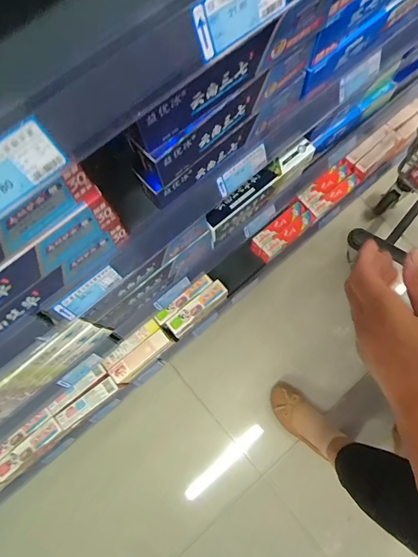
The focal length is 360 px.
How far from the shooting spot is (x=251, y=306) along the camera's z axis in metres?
1.388

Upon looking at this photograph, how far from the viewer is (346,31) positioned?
41.3cm

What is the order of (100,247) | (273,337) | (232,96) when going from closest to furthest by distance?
(232,96) < (100,247) < (273,337)

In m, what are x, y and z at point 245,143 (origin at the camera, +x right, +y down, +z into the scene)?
(0.046, -0.167, 0.450)

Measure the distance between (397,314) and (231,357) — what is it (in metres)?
0.985

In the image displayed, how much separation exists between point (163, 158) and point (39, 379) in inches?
17.50

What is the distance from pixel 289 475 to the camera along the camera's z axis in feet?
3.303

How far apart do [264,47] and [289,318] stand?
3.743 feet

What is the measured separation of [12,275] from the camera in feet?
1.129

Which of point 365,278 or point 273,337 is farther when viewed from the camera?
point 273,337

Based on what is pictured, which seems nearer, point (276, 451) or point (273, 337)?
point (276, 451)

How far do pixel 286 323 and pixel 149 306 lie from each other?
2.618 feet

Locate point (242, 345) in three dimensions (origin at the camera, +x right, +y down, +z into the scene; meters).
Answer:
(0.118, 0.233, 1.269)

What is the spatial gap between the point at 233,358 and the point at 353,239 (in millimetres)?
543

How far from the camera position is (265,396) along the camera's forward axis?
3.769ft

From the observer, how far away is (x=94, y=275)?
44.3 centimetres

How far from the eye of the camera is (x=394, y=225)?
3.663 ft

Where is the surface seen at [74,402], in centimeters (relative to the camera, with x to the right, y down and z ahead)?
(-28.8, 26.7, 80.2)

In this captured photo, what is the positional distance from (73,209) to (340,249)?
1030mm

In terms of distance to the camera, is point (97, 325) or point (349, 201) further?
point (349, 201)

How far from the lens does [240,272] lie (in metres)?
0.967

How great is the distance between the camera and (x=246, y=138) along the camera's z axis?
44.4cm

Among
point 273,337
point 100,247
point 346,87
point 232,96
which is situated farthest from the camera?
point 273,337
